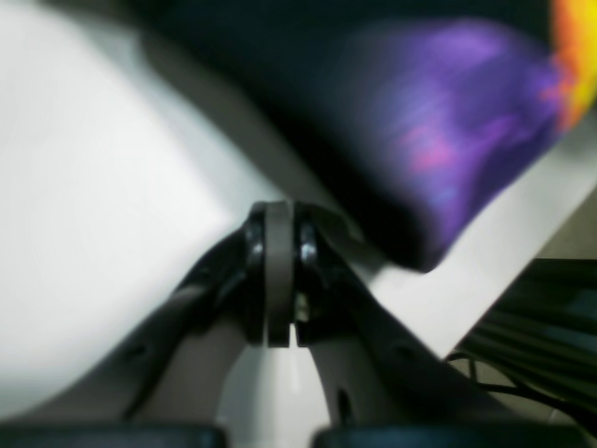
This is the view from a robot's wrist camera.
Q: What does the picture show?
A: A blurry close-up of a dark gripper over a pale surface, with a black and purple item that has orange and pink patches lying on it.
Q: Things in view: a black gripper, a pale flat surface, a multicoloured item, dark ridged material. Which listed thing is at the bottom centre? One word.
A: Gripper
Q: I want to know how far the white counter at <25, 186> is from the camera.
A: about 4.3 inches
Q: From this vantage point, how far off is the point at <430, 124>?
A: about 3.8 inches
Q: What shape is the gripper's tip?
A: Narrow with a blunt end
